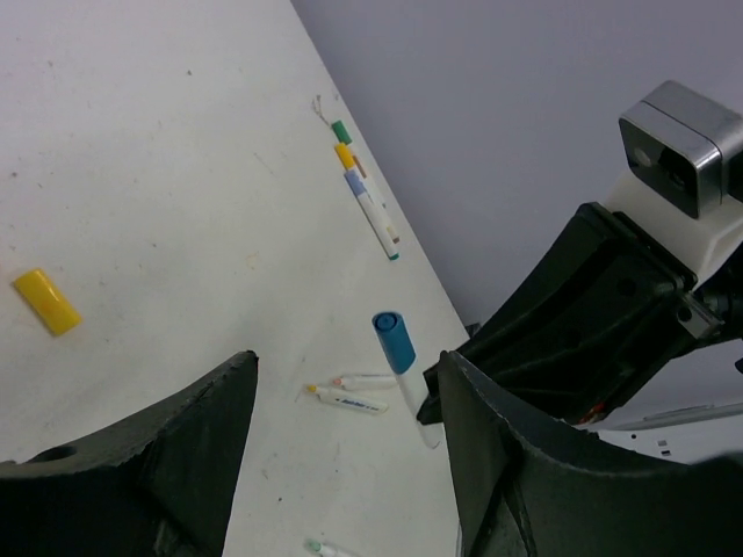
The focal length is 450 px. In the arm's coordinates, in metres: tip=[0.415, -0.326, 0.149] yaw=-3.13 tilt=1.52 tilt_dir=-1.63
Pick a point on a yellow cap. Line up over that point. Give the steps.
Yellow cap: pixel (50, 304)
Where the gripper would land: (111, 437)
Gap right in the picture: about -0.050 m
Gap up in the picture: about 0.045 m
Picture right, in the arm's axes = (cos(yaw), sin(yaw)) = (cos(-3.13), sin(-3.13)) = (-1.000, -0.012)
Picture up, in the arm's axes = (-sin(yaw), cos(yaw)) = (0.012, -1.000)
Move = gap right * picture right + gap up * picture up = -0.050 * (-1.000, -0.012) + 0.045 * (0.012, -1.000) = (0.051, -0.044) m
New position = tip + move = (0.415, -0.326) + (0.051, -0.044) = (0.466, -0.370) m
Distance to move = sqrt(0.051^2 + (-0.044)^2) = 0.067 m
Already lined up (within 0.02 m)? 0.067 >= 0.02, so no
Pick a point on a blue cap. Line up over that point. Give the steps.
Blue cap: pixel (390, 330)
Where the gripper would land: (111, 437)
Gap right in the picture: about 0.022 m
Gap up in the picture: about 0.021 m
Picture right, in the arm's axes = (cos(yaw), sin(yaw)) = (cos(-3.13), sin(-3.13)) = (-1.000, -0.012)
Picture up, in the arm's axes = (-sin(yaw), cos(yaw)) = (0.012, -1.000)
Move = gap right * picture right + gap up * picture up = 0.022 * (-1.000, -0.012) + 0.021 * (0.012, -1.000) = (-0.022, -0.021) m
New position = tip + move = (0.415, -0.326) + (-0.022, -0.021) = (0.393, -0.347) m
Distance to move = sqrt((-0.022)^2 + (-0.021)^2) = 0.030 m
Already lined up (within 0.02 m)? 0.030 >= 0.02, so no
